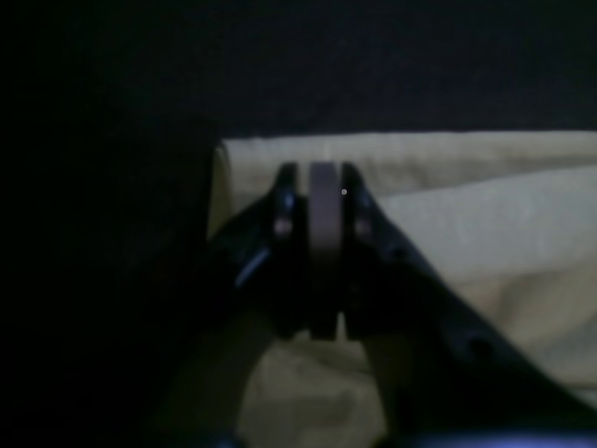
Q1. please estimate depth for the surface at (409, 142)
Round it.
A1. 17 cm

Q2. I'm checking: the surface at (434, 153) further than 30 cm from the camera?
A2. nope

Q3. From the camera, how far is the surface at (57, 55)? Round it.
A3. 16 cm

Q4. distance camera the surface at (204, 148)
Round it.
A4. 17 cm

Q5. What is the distance between the camera and the surface at (150, 70)? Round it.
A5. 16 cm

